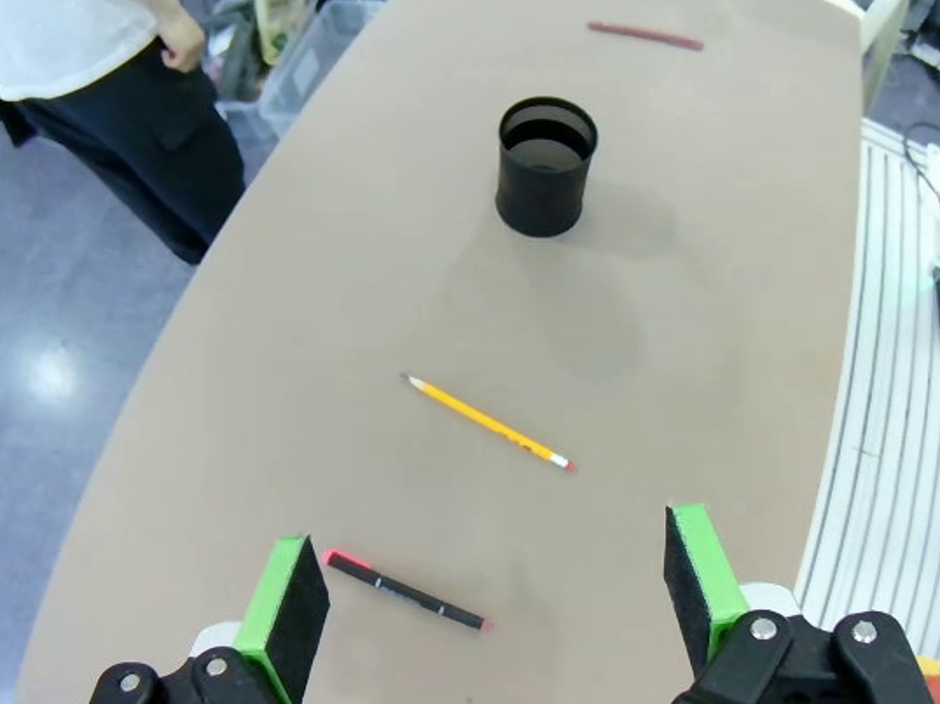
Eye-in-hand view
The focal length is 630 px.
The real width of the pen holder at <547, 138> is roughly 7.4 cm.
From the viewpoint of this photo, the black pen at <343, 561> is 46.6 cm away.
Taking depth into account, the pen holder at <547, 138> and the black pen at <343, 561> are 40.0 cm apart.
